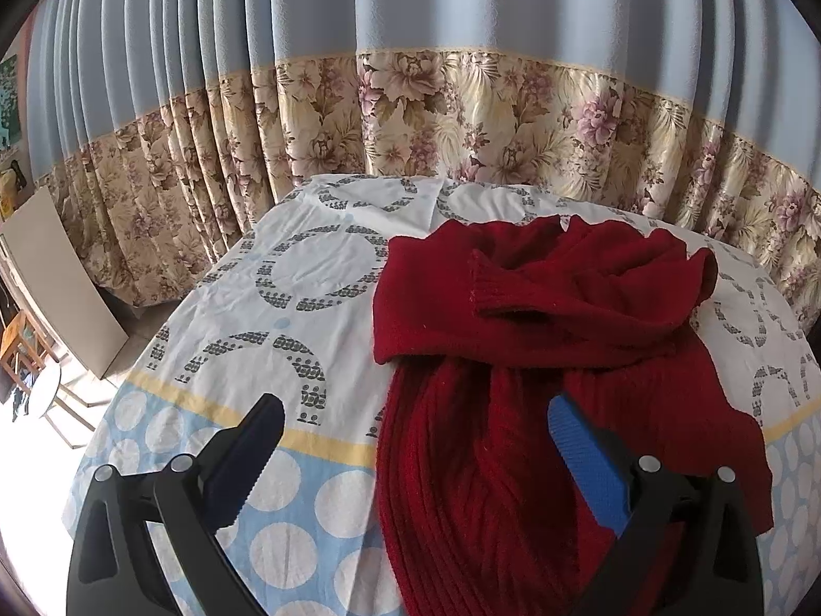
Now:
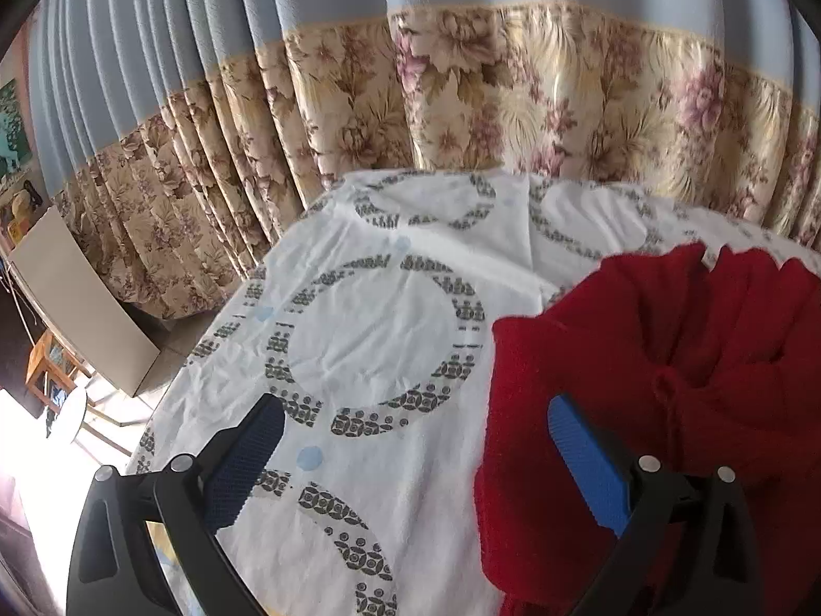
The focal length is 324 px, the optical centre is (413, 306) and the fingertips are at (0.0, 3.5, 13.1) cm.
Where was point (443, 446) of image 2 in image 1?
[361, 312]
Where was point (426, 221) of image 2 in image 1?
[365, 205]
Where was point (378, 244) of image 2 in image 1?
[332, 219]
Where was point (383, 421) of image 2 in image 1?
[327, 302]
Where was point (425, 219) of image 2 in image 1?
[364, 204]
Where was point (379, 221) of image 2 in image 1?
[334, 205]
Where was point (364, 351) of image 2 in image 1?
[319, 272]
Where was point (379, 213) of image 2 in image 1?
[334, 200]
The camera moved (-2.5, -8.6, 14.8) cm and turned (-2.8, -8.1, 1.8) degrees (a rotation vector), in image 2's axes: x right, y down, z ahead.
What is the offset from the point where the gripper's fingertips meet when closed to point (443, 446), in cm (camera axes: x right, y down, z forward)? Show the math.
Same point in image 1: (361, 312)
Lens distortion: small
With the camera's turn undone = (361, 312) rotated by (2.8, 8.1, -1.8) degrees = (407, 297)
Shift in y = 297 - 446 = -149 px
Pixels from centre = 297 - 306 = -9 px
Depth = (focal length * move down - pixels from centre * move ahead) / shift = (324 * (-8.6) - (-9) * 14.8) / (-149) = (-2786.4 - (-133.2)) / (-149) = -2653.2 / (-149) = 17.8 cm
Right of the camera: about 1.8 cm
Down from the camera: about 8.4 cm
Offset = (right, down, depth) - fingertips = (1.8, 8.4, 17.8) - (0.0, 3.5, 13.1) = (1.8, 4.9, 4.7) cm
Between the fingers? no
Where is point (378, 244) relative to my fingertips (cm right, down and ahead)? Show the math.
Same point in image 1: (332, 219)
Lens distortion: too large to triangulate
Estimated depth: about 31.0 cm
Right of the camera = (x - centre x) * depth / focal length = (378 - 413) * 31.0 / 324 = -3.3 cm
Down from the camera = (y - centre y) * depth / focal length = (244 - 306) * 31.0 / 324 = -5.9 cm
Offset = (right, down, depth) - fingertips = (-3.3, -5.9, 31.0) - (0.0, 3.5, 13.1) = (-3.3, -9.4, 17.9) cm
Between the fingers? no
